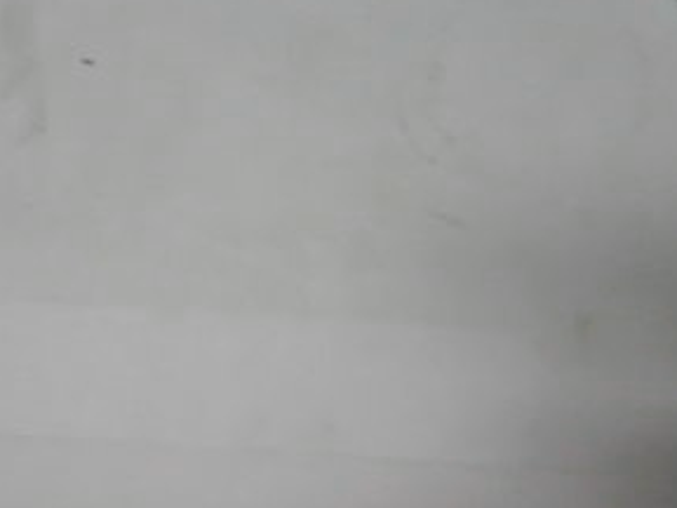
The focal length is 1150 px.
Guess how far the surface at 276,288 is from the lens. roughly 25.5 cm
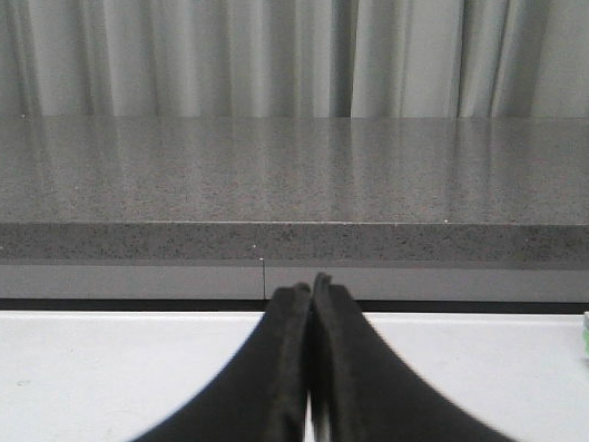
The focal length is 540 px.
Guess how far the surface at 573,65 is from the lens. roughly 109.5 cm
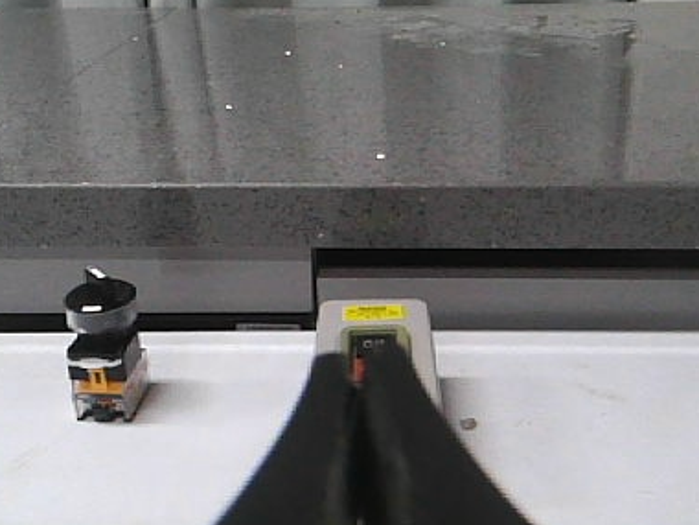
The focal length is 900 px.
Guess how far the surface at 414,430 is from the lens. roughly 9.2 cm
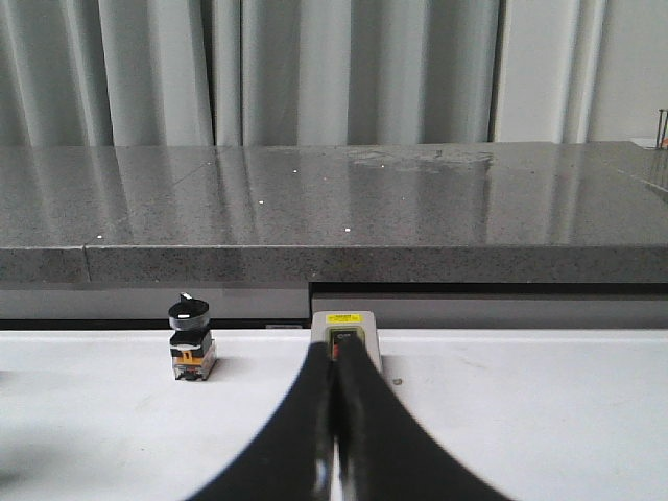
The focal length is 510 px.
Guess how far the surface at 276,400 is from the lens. roughly 43.4 cm
